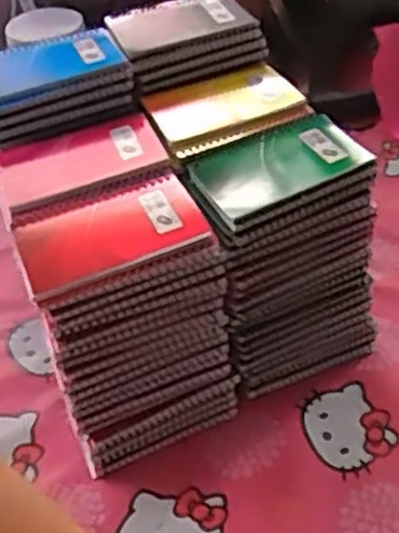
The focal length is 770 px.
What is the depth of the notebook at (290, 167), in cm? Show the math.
Opposite edges: (200, 204), (344, 131)
Real size ≈ 13.4 cm
Apparent size = √((344 - 200)² + (204 - 131)²) = 161 px
Depth = focal length · real size / apparent size = 770 · 13.4 / 161 = 64.1 cm
